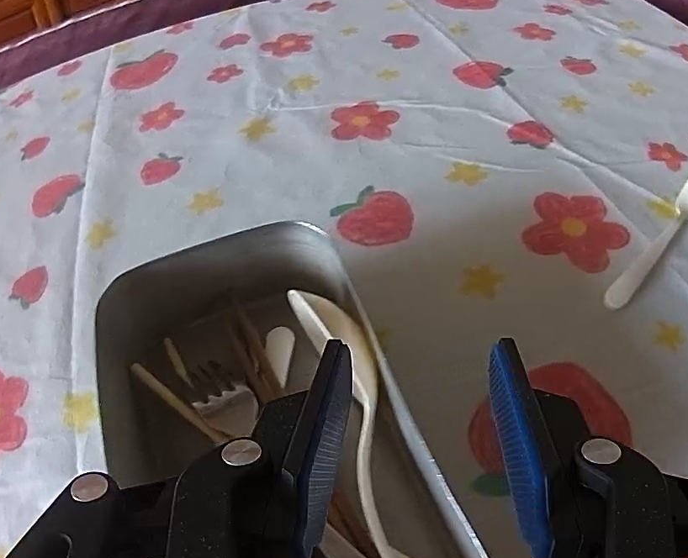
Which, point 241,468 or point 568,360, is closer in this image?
point 241,468

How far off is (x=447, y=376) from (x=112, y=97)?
1.400ft

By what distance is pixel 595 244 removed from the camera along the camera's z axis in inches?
11.34

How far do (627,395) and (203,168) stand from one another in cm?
31.9

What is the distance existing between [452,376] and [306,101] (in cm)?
27.1

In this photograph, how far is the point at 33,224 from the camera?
1.176 feet

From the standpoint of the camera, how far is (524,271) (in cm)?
28.3

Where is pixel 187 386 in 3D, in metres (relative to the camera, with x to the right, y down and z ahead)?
(-0.082, 0.056, 0.256)

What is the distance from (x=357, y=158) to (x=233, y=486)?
30.7cm

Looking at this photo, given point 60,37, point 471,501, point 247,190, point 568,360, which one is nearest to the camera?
point 471,501

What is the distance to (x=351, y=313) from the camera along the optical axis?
0.236 meters

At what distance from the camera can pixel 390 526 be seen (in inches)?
8.11

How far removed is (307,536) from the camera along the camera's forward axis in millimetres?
76

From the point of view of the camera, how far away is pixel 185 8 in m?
0.888

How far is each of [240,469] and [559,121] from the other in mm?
374

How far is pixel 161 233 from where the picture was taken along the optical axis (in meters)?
0.335

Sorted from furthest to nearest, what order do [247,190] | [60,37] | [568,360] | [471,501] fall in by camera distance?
[60,37], [247,190], [568,360], [471,501]

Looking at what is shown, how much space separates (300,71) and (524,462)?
0.436 meters

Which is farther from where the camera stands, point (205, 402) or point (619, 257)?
point (619, 257)

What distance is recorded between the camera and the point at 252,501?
0.079 meters

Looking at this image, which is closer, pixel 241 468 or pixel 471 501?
pixel 241 468

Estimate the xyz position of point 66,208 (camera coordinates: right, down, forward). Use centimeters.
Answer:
(-22.1, -4.9, 36.5)

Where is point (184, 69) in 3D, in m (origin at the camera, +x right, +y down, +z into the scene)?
(-0.170, -0.209, 0.483)
